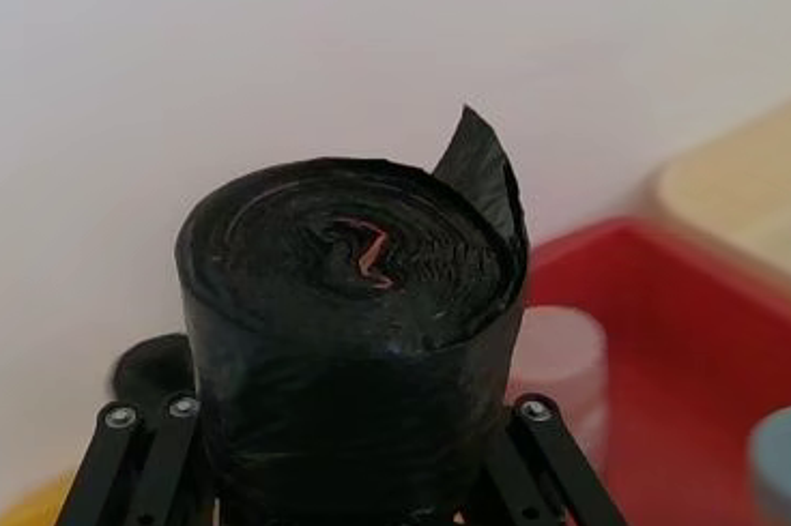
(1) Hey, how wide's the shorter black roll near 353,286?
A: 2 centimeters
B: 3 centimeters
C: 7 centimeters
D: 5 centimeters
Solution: D
